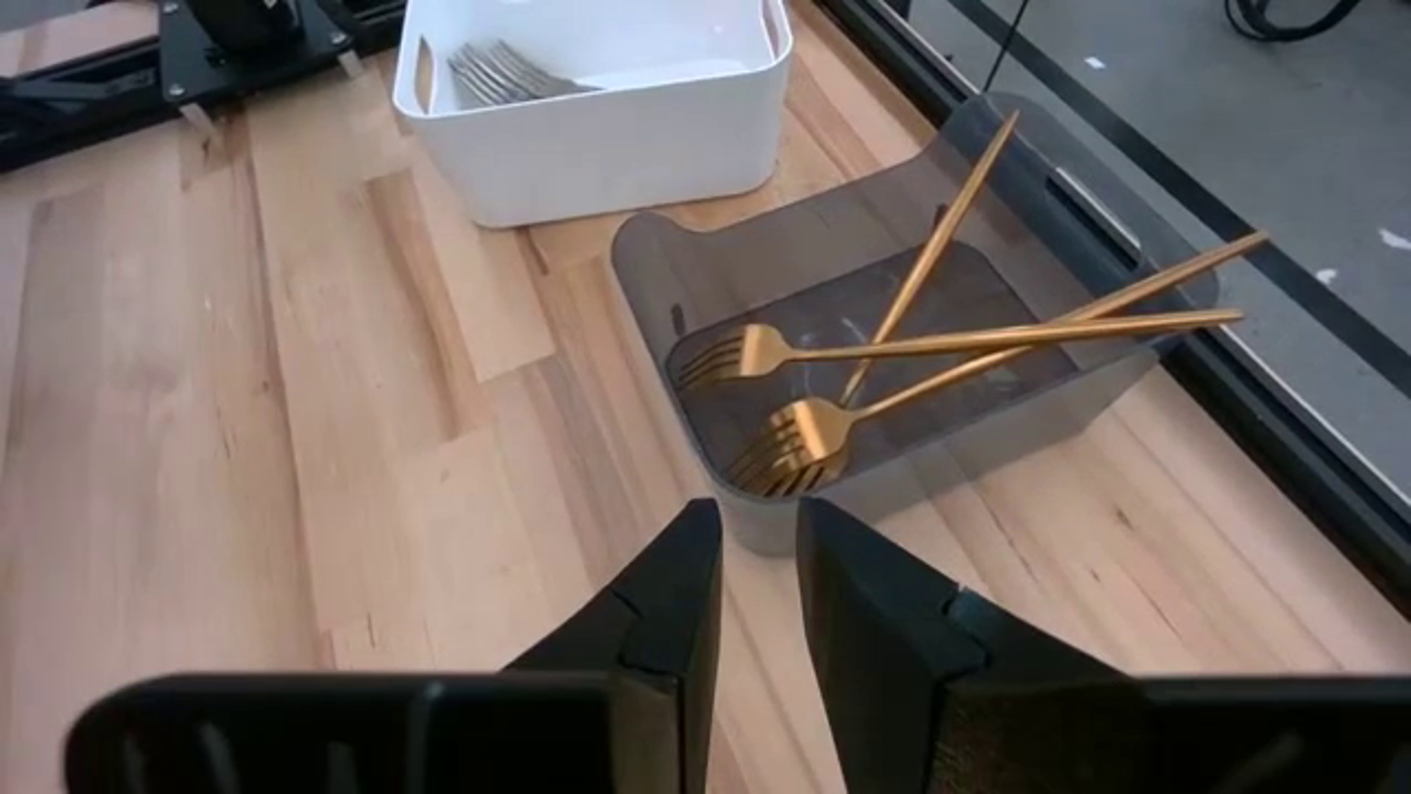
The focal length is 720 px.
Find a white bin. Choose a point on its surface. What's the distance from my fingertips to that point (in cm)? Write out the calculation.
Where the fingertips would meet: at (769, 525), depth ≈ 10.9 cm
White bin: at (664, 140), depth ≈ 35.3 cm
Forward = object depth − fingertip depth = 35.3 − 10.9 = 24.4 cm
Right of the fingertips ≈ -2.8 cm
Down from the fingertips ≈ -14.9 cm
Total distance = √(forward² + right² + down²) = √(24.4² + (-2.8)² + (-14.9)²) = 28.7 cm
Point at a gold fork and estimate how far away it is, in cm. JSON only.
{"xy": [790, 459], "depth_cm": 28.6}
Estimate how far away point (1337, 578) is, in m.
0.27
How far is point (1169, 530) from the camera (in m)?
0.29
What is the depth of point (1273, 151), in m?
1.48
